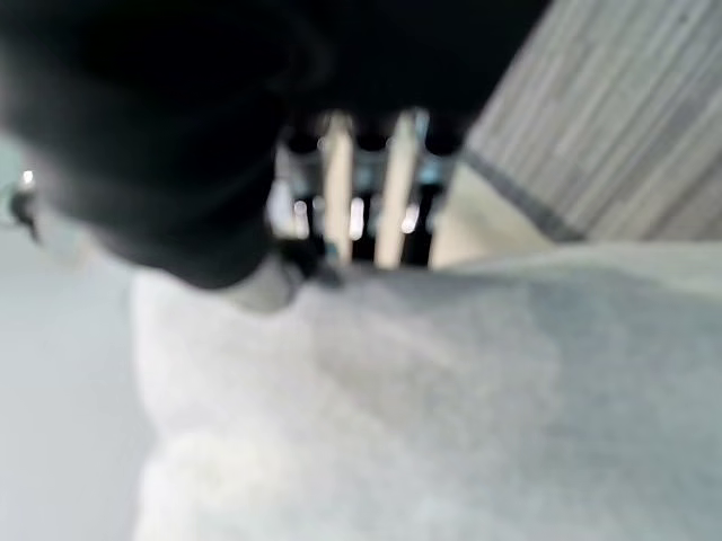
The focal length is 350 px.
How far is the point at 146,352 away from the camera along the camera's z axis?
141 mm

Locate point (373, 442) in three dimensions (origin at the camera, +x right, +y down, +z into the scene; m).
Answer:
(0.009, 0.044, 0.102)

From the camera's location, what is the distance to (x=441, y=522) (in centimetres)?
8.7

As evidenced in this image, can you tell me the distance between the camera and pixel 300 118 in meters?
0.084

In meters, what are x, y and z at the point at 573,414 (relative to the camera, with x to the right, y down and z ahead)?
(0.058, 0.032, 0.091)

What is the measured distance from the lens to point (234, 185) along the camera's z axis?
0.060 m

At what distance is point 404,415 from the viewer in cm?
10.1

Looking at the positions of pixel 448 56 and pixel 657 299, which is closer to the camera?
pixel 448 56

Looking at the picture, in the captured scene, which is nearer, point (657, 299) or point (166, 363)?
point (657, 299)

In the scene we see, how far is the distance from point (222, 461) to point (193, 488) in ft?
0.056

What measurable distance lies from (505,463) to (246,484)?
0.082m

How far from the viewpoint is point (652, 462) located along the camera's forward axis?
8.1 centimetres

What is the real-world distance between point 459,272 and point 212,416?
0.098m

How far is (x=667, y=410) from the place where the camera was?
0.087 m

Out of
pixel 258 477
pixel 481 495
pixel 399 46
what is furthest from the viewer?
pixel 258 477

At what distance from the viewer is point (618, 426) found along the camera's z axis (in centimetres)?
8.7

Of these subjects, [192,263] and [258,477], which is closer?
[192,263]

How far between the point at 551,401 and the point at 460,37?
8.6 centimetres

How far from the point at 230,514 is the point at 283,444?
37mm

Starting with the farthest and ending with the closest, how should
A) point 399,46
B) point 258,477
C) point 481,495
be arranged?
point 258,477 > point 481,495 > point 399,46

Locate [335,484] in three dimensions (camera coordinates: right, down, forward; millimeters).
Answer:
(-2, 56, 102)

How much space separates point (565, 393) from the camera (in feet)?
0.306

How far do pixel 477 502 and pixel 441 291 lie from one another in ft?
0.185
